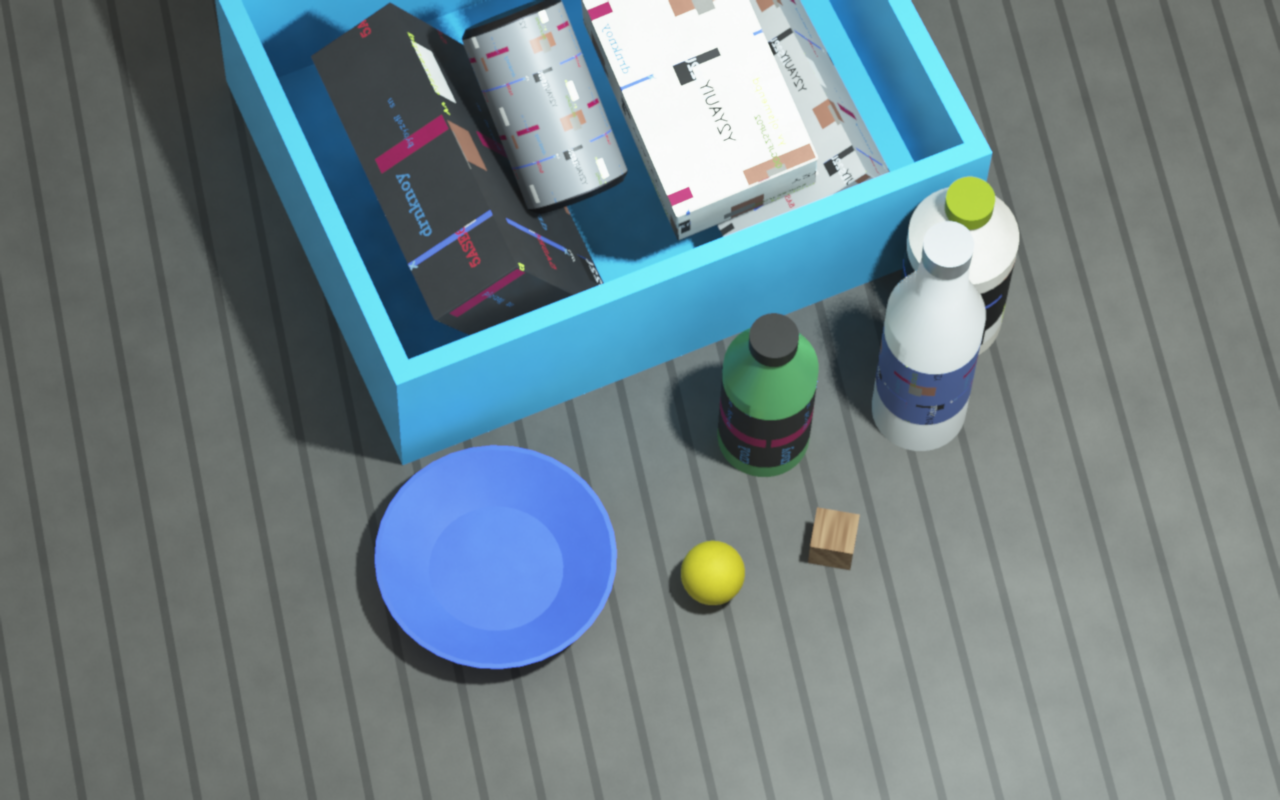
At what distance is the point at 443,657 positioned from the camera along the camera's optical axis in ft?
8.78

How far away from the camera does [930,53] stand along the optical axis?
9.020 ft

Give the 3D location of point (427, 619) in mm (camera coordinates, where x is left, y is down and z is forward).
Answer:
(131, 135, 2699)

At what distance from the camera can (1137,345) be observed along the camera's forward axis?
280.0cm

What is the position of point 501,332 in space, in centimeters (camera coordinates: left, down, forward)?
(8.4, -4.1, 266.3)

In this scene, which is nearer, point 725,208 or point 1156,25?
point 725,208

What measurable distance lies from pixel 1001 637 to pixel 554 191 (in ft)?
1.28

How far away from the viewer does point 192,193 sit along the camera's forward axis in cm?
283.3

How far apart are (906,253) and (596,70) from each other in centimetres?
27.6

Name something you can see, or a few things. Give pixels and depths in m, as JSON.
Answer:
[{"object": "bottle", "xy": [930, 345], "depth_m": 2.634}, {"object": "can", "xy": [544, 105], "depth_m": 2.676}]

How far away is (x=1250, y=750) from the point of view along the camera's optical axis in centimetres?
268.6

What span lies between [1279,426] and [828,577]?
1.007ft

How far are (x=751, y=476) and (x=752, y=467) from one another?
0.01 metres

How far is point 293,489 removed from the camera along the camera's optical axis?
9.014 feet

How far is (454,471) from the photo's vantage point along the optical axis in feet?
8.97

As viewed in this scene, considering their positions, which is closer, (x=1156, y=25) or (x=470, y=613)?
(x=470, y=613)

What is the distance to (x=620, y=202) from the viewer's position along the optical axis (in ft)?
9.29
